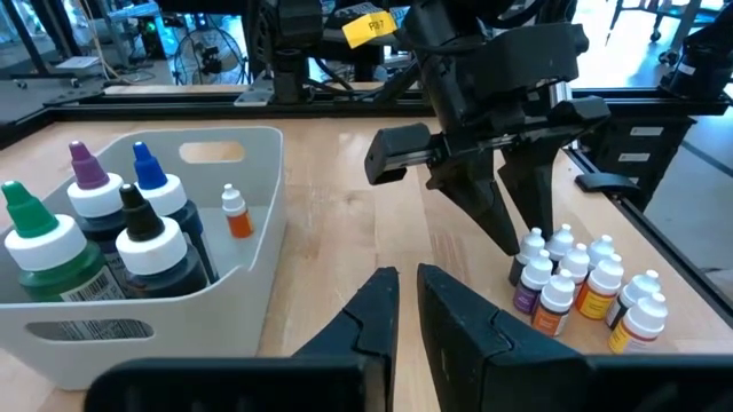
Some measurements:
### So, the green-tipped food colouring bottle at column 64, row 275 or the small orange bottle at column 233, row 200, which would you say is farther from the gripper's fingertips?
small orange bottle

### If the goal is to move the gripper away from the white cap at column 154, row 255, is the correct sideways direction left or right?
right

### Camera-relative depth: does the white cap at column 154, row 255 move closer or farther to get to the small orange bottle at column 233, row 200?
farther

